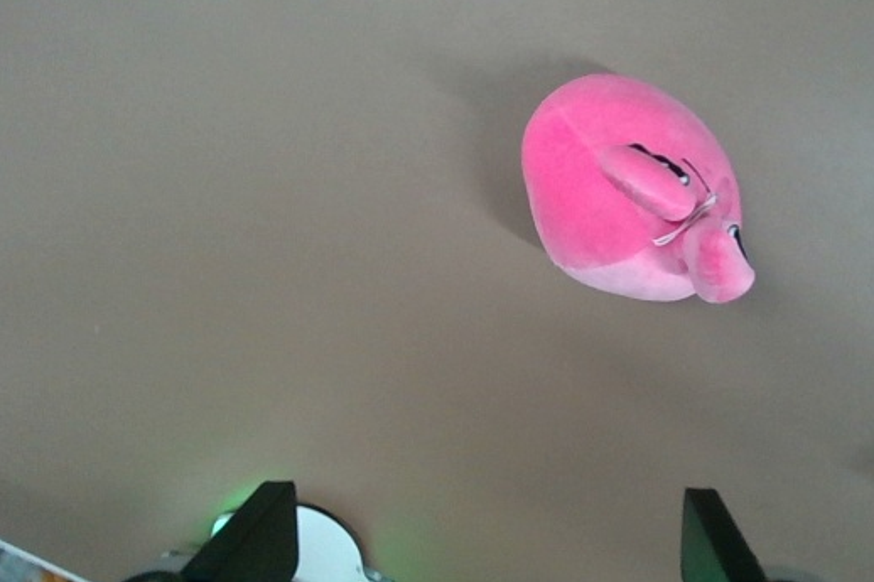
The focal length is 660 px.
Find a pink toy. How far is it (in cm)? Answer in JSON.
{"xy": [633, 193], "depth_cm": 38.2}
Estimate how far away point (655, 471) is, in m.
0.655
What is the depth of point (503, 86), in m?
0.535
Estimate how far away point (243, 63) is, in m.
0.538
